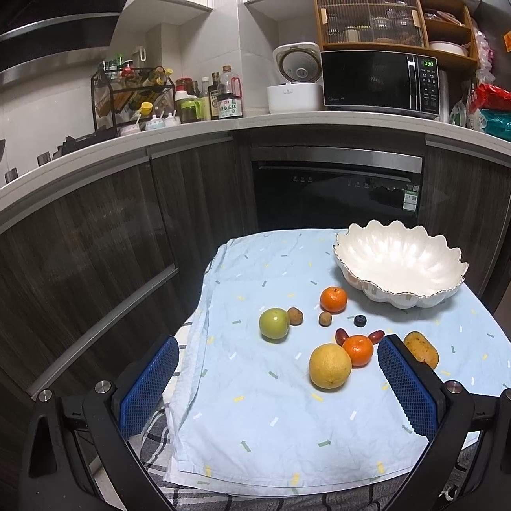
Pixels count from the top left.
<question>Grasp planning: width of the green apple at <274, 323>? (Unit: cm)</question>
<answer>About 4.5 centimeters.</answer>
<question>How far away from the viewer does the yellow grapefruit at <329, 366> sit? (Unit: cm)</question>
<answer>About 26.1 centimeters.</answer>
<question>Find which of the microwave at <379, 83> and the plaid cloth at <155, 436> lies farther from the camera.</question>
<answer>The microwave.</answer>
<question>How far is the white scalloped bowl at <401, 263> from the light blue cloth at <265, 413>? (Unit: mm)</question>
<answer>About 426 millimeters.</answer>
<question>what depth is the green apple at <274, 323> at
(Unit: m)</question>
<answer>About 0.341 meters.</answer>
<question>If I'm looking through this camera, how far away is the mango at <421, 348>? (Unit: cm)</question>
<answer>About 27.6 centimeters.</answer>
